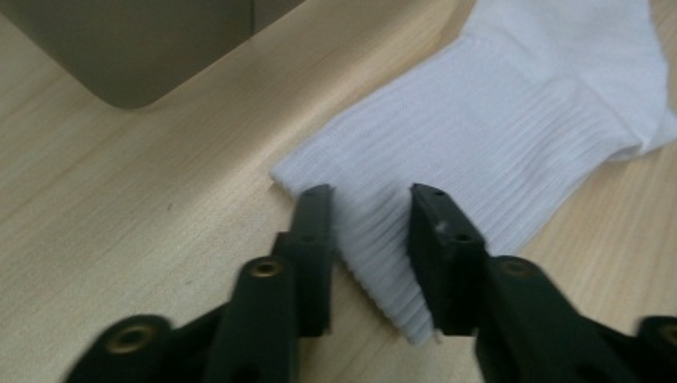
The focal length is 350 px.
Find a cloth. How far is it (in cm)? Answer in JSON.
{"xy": [534, 101], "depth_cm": 13.4}
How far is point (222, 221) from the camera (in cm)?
11.1
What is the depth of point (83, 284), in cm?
9.8
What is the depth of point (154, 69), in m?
0.11
